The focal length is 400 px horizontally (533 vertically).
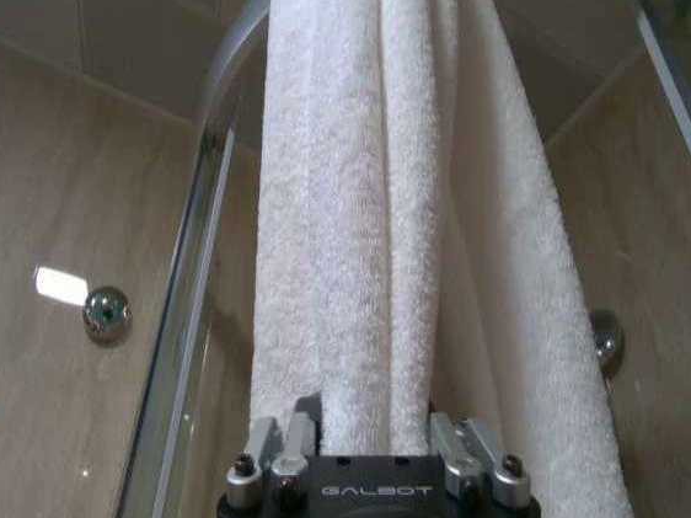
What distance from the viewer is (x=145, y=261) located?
0.921 metres

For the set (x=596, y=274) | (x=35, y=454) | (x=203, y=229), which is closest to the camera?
(x=203, y=229)

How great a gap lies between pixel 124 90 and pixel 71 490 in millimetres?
729

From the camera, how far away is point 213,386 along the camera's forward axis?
832mm

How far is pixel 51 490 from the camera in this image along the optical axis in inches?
27.28

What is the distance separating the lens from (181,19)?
92.4 cm

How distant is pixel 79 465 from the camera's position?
0.722 metres

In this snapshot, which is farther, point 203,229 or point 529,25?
point 529,25

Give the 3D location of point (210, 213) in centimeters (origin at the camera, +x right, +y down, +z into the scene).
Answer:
(-17.1, -4.3, 51.5)

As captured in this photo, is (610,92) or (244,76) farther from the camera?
(610,92)

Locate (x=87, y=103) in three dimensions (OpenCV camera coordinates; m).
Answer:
(-0.654, -0.295, 1.026)

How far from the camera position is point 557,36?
97.0cm

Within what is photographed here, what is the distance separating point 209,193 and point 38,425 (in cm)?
52.1

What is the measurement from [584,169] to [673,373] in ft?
1.451

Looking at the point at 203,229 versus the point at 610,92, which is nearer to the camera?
the point at 203,229

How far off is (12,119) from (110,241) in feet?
1.047

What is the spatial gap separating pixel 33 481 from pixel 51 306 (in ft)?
0.839

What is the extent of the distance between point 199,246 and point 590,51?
98.9 centimetres

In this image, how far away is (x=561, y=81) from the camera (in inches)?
41.30

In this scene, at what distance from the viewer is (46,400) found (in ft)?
2.436

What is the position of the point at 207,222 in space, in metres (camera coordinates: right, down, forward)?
(-0.174, -0.035, 0.509)

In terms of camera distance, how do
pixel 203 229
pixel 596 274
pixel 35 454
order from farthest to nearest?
pixel 596 274 > pixel 35 454 > pixel 203 229

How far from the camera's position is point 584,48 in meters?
0.986
